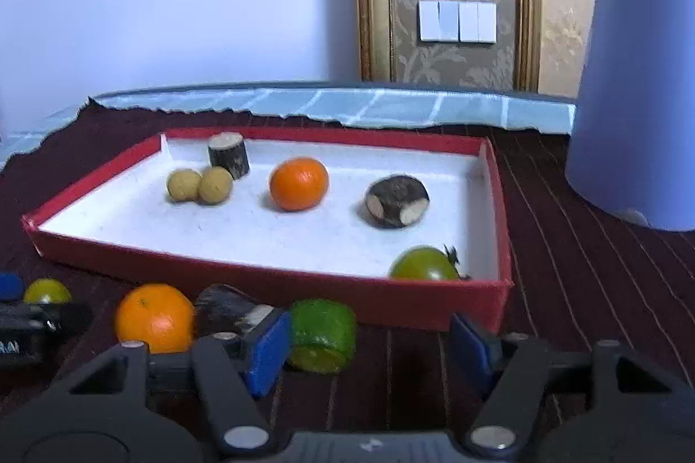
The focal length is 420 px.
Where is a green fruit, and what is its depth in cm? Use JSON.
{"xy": [422, 262], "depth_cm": 19.5}
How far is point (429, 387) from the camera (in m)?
0.168
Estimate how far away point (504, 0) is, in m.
0.817
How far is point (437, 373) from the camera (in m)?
0.174
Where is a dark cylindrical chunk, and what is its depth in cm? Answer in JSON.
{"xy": [224, 148], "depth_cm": 33.6}
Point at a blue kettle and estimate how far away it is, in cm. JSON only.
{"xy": [658, 132], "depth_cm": 24.5}
